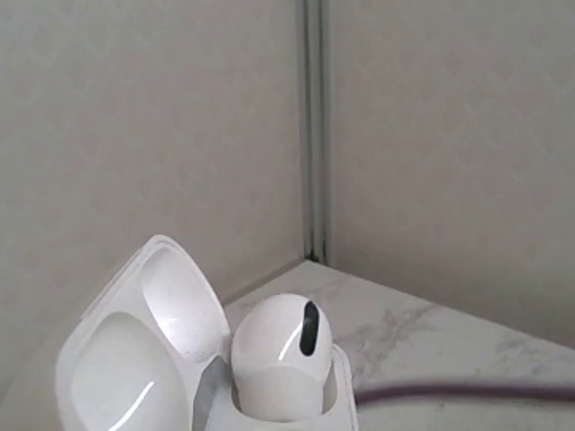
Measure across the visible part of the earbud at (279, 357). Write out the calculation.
True span ≈ 1.5 cm
Edges: (230, 357), (331, 357)
Span in the image = 331 - 230 = 101 px
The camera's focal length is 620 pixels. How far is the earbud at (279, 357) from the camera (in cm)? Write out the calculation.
Depth = focal length * true span / span in the image = 620 * 1.5 / 101 = 9.2 cm
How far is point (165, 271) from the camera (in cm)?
9.3
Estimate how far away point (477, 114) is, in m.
0.777
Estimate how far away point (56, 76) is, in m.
0.622
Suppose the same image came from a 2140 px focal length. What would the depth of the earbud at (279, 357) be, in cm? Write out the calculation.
Depth = focal length * true span / span in the image = 2140 * 1.5 / 101 = 31.8 cm
